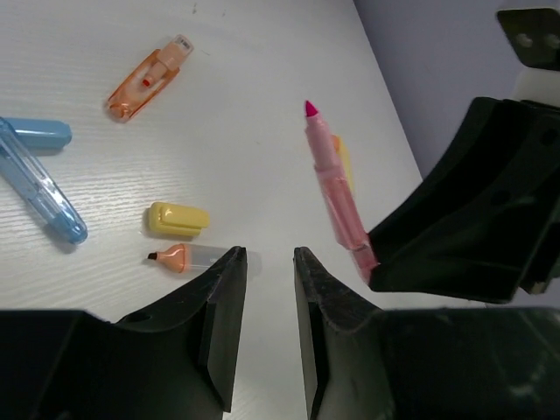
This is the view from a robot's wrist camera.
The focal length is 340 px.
How far into the scene is the point at <129, 199>, counting from the camera? Reply in plain English.
=> 25.5 cm.
Depth check: which is nearer the camera, the point at <367, 112> or the point at <230, 36>? Reply in plain English.
=> Should be the point at <230, 36>.
distance from camera to the point at <185, 63>? Reply in plain English.
=> About 33.3 cm from the camera.
